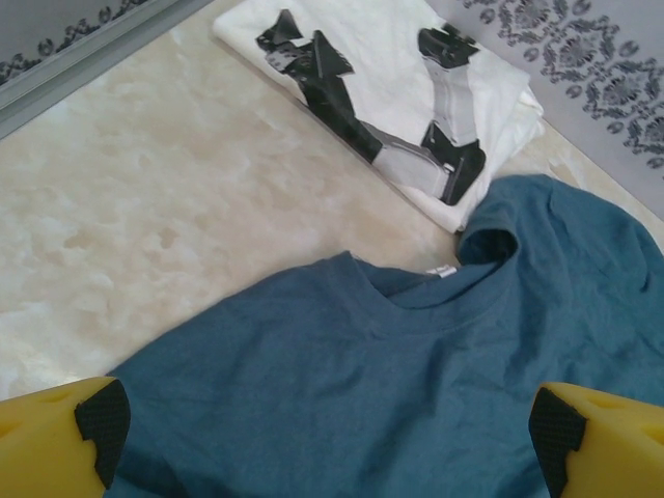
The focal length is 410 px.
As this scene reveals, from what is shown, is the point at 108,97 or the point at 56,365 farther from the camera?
the point at 108,97

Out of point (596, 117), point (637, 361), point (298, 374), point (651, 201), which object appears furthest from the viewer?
point (651, 201)

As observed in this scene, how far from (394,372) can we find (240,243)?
0.440 ft

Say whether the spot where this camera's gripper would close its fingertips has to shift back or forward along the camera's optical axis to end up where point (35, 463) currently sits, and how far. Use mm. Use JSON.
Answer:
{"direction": "back", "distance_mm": 27}

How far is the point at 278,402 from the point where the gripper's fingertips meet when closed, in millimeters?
158

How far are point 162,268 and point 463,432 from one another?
0.224 m

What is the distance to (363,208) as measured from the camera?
12.52 inches

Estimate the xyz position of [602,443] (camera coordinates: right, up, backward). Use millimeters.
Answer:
(49, -34, -72)

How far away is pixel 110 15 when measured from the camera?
12.48 inches

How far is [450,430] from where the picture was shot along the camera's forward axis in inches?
10.61

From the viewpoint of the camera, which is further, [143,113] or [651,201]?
[651,201]

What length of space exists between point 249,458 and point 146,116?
0.748 ft

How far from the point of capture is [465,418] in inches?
10.97

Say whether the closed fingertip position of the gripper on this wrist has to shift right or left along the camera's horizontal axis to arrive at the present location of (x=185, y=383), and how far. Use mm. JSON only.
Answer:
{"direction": "left", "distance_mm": 79}

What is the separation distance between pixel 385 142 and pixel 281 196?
94mm

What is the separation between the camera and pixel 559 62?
0.408 m

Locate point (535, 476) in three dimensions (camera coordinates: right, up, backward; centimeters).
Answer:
(15.0, -16.0, -28.7)

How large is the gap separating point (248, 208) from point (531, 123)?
304mm

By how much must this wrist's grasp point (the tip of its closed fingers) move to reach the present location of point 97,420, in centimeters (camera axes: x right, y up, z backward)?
(-4.8, -0.1, 1.0)

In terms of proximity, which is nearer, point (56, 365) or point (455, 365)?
point (56, 365)

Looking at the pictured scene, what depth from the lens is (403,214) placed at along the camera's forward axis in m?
0.330

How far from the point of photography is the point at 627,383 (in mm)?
355

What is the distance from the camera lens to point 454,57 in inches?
15.71

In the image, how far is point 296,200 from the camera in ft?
0.977

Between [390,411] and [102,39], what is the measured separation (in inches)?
13.01

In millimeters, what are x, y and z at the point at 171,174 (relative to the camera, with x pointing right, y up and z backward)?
(-102, 51, -269)

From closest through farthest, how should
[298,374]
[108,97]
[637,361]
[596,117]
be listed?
[298,374] → [108,97] → [637,361] → [596,117]
